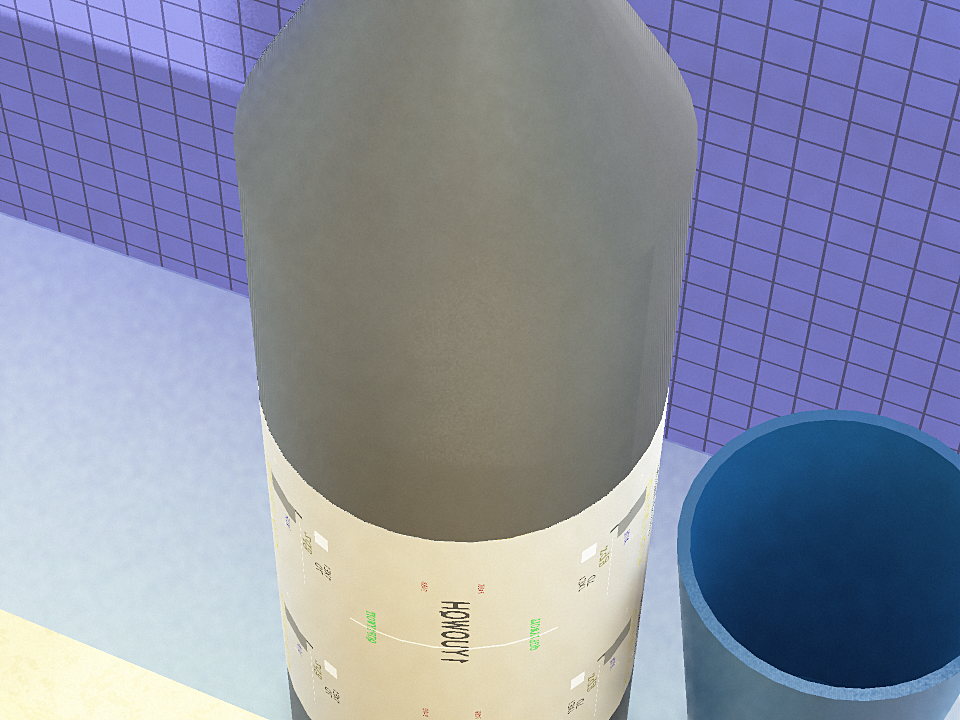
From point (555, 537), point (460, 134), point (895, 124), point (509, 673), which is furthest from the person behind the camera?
point (895, 124)

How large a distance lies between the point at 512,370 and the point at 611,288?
24 mm

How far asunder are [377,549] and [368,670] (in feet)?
0.181

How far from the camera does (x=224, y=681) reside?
27.07 inches

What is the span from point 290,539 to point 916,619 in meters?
0.168

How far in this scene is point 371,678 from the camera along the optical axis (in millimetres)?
587

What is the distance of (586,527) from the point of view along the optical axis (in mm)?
540

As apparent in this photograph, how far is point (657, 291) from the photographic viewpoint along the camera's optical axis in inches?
19.38

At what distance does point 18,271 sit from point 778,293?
26.4 centimetres

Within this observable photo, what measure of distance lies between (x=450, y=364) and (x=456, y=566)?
2.85 inches

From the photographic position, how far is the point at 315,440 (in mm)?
519

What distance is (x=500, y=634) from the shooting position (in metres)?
0.562

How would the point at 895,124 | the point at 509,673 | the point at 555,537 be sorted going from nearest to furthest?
the point at 555,537 < the point at 509,673 < the point at 895,124

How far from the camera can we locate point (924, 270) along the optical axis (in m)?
0.842

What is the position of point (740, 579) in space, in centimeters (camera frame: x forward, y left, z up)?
(64.5, -6.5, -5.5)

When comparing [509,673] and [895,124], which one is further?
[895,124]

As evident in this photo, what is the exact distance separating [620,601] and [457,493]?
85 millimetres

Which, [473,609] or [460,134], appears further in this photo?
[473,609]

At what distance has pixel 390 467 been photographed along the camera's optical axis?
51.1 centimetres

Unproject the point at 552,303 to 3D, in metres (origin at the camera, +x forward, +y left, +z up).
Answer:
(0.467, -0.013, 0.010)

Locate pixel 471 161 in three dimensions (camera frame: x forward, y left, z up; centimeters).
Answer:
(45.2, 0.1, 3.5)

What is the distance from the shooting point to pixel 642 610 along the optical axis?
702 millimetres
